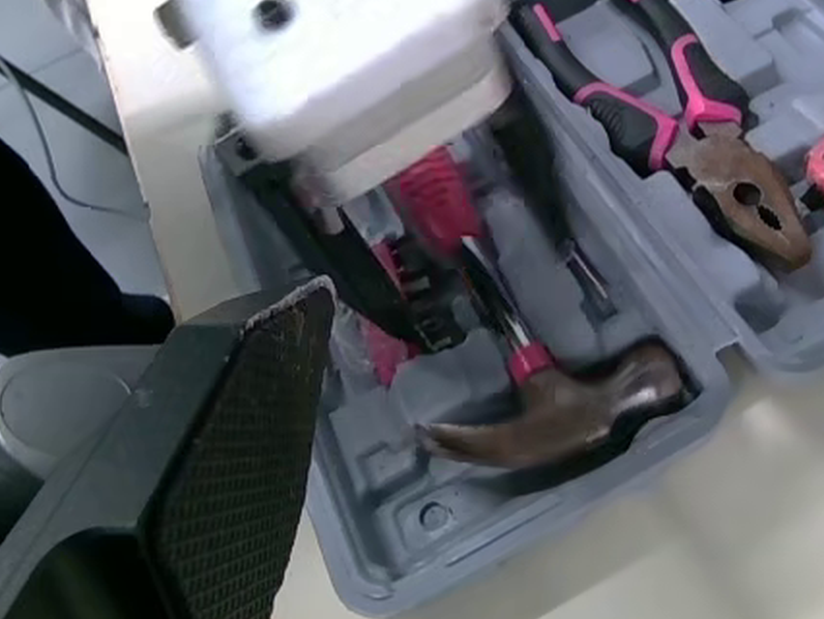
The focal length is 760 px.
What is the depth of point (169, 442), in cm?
6.1
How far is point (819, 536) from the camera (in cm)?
19.4
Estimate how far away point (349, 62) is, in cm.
11.9
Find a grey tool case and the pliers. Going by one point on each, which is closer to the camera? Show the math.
Grey tool case: at (823, 43), depth ≈ 27.9 cm
Pliers: at (732, 180), depth ≈ 24.3 cm
Depths: 24.3 < 27.9
Closer to the camera: pliers
